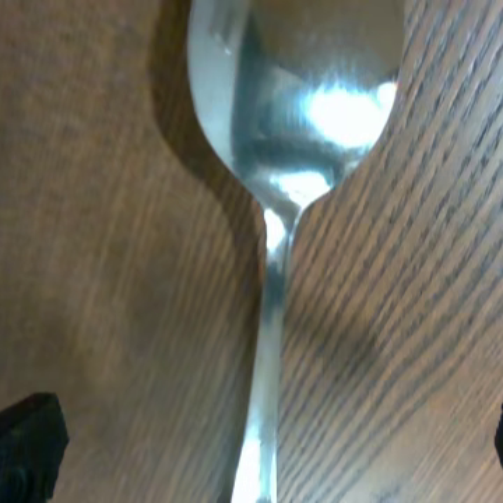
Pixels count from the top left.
fingertips to the spoon:
73 millimeters
